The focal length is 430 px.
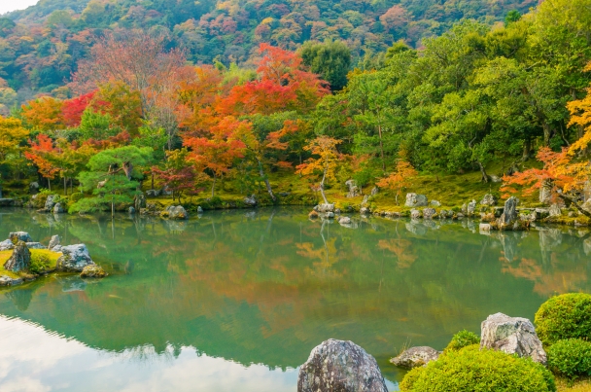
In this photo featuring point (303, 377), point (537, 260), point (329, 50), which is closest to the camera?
point (303, 377)

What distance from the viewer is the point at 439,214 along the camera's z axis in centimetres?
2215

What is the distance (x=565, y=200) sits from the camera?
62.8ft

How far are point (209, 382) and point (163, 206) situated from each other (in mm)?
20516

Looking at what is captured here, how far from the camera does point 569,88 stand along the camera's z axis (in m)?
21.3

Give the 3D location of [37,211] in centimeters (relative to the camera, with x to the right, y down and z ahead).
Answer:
(-1583, 96, 2664)

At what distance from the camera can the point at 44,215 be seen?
2497 cm

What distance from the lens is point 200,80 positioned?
37147mm

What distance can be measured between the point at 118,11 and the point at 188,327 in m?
75.5

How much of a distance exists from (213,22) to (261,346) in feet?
228

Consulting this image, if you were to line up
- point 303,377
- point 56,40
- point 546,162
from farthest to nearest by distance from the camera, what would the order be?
point 56,40 > point 546,162 > point 303,377

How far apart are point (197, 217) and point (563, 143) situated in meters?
19.3

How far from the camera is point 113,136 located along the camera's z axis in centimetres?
2809

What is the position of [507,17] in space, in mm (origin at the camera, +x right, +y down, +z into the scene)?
(14000, -11790, 28669)

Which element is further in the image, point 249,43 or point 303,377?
point 249,43

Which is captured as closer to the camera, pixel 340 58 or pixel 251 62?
pixel 340 58

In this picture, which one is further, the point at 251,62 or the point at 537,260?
the point at 251,62

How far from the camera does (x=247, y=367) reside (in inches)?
257

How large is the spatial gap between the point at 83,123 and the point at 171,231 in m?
12.0

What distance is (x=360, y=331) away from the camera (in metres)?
7.63

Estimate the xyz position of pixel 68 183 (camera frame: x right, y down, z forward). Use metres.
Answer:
(-16.20, -0.90, 31.00)

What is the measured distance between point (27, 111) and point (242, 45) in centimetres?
3802

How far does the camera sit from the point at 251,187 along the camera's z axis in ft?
94.2
